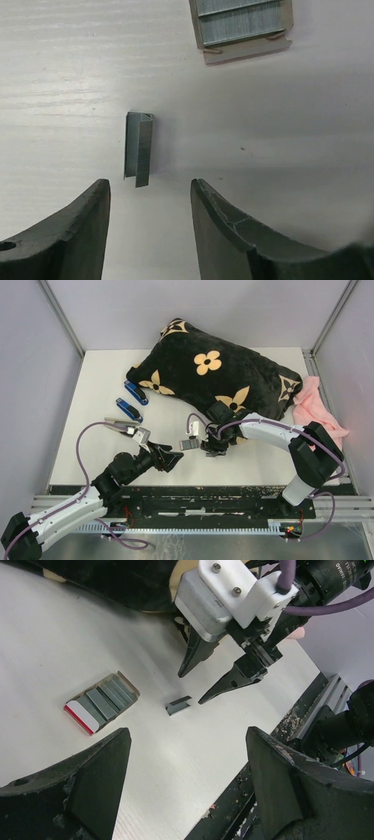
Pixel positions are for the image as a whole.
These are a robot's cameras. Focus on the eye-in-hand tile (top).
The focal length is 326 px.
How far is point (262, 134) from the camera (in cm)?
16.8
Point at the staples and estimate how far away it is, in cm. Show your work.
Pixel: (138, 149)
Edges: (134, 179), (140, 113)
Apparent size = sqrt((140 - 134)**2 + (179 - 113)**2) = 66 px
True size ~ 3.6 cm
Distance = focal length * true size / apparent size = 326 * 3.6 / 66 = 17.8 cm
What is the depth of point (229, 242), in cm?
7.6
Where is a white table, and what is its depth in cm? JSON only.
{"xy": [24, 79], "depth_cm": 16.5}
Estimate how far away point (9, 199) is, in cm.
19.2
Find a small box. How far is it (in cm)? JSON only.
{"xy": [240, 5], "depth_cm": 14.1}
